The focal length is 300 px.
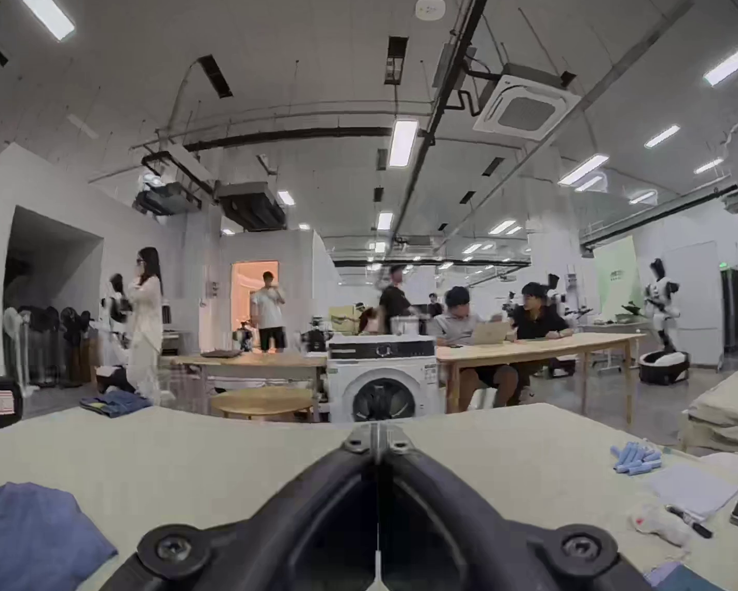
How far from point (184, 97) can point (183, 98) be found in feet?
0.122

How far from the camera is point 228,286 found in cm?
633.4

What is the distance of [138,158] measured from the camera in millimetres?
4776

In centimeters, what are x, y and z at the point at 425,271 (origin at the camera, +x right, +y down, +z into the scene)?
(173.7, -74.1, 889.5)

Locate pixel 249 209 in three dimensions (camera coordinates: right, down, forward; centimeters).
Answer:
(-238.3, -171.4, 544.6)

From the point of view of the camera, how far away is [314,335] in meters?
2.926

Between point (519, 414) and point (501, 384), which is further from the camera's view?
point (501, 384)

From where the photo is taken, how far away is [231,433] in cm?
85.8

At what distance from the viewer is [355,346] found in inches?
59.97

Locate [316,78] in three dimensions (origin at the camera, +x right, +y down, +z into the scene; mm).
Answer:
(-974, -3950, 4390)

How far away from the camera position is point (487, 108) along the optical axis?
2.768 m

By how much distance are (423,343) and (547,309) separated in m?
1.481

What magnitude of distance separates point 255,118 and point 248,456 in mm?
6440

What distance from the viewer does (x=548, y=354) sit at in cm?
153.0

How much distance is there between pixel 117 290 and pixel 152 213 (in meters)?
3.243

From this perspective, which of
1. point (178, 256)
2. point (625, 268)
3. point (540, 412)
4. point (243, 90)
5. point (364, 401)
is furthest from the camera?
point (178, 256)

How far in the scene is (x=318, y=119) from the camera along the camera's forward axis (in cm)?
548.9

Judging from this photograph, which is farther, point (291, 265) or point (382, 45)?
point (291, 265)

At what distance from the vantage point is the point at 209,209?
5.826 m

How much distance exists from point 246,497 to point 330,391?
1.016 metres

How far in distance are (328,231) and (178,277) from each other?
16.654 ft

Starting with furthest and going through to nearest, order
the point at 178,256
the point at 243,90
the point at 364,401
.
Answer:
the point at 178,256 → the point at 243,90 → the point at 364,401
